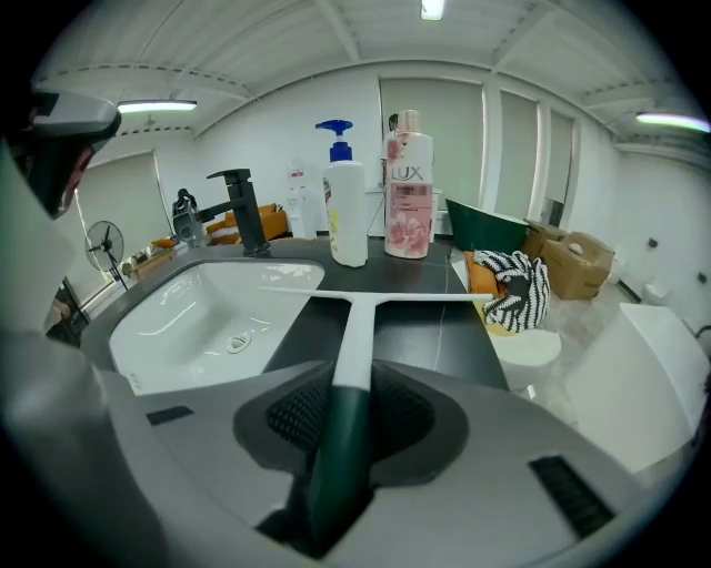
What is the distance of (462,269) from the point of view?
1059 millimetres

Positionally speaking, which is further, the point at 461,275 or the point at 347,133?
the point at 347,133

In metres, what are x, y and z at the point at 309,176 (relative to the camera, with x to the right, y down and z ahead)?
(-0.772, -1.670, 2.397)

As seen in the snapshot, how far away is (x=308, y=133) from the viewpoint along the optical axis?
2066 mm

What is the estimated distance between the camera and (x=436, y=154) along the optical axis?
1.99m

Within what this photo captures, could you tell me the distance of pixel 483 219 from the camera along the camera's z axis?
1.64 m

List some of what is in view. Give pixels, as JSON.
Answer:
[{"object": "squeegee", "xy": [353, 332]}]

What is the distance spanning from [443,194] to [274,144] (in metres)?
2.91

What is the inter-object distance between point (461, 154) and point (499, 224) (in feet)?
4.02

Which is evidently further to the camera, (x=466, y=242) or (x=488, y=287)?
(x=466, y=242)

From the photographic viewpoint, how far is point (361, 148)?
2087mm

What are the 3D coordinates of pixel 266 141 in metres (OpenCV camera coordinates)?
(-1.579, -2.410, 2.186)

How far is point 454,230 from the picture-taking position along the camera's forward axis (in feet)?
6.74

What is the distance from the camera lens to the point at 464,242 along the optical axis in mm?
1991

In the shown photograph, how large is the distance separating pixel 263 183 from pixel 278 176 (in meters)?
0.35

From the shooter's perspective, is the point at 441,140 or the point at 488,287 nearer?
the point at 488,287

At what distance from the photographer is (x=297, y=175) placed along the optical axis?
219.3cm

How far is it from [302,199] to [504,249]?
300.5cm
